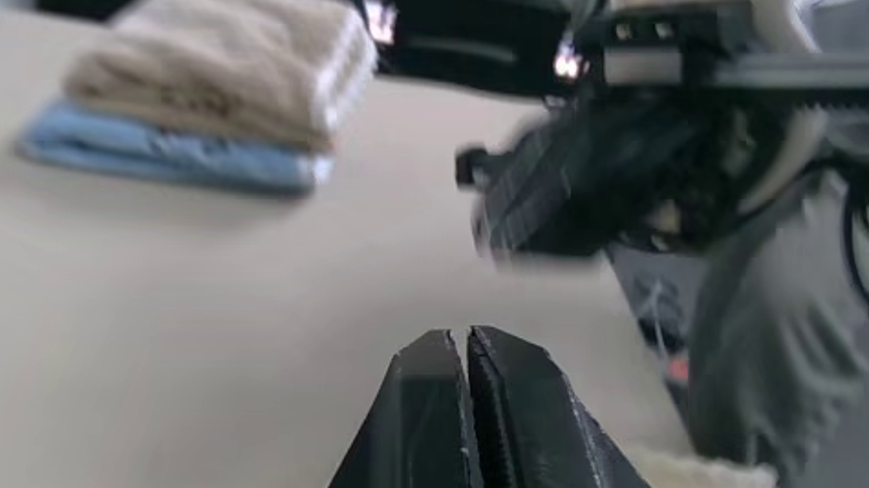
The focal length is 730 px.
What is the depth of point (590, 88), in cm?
18.9
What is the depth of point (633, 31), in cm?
17.8
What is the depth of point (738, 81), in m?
0.17
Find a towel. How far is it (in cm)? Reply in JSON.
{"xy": [218, 53], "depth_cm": 40.1}
